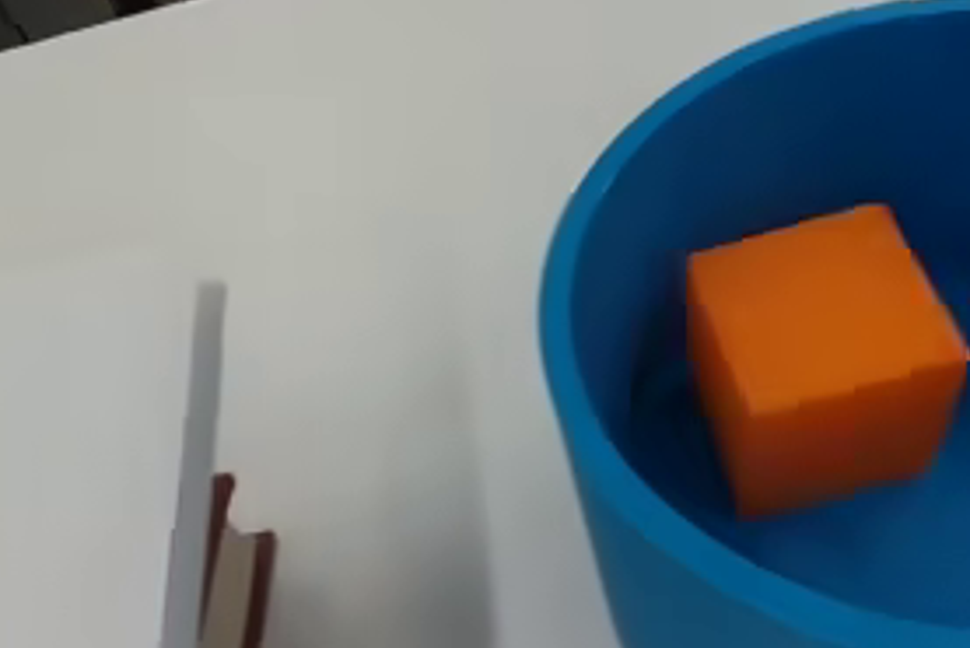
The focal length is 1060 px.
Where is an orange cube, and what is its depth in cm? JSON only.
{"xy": [821, 352], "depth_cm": 25.0}
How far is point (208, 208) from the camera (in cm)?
42.5
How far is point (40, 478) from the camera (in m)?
0.20
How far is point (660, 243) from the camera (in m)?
0.26
